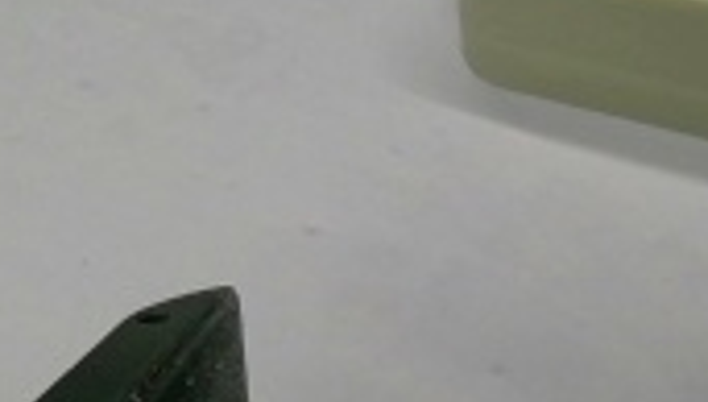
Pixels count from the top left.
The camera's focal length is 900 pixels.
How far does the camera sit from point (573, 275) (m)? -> The depth is 0.168 m.
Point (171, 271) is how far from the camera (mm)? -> Around 195 mm.
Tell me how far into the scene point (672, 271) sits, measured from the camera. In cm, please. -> 16.3 cm.
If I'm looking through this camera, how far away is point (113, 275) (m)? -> 0.198 m.
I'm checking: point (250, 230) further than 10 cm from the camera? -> Yes
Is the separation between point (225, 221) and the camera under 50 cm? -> Yes
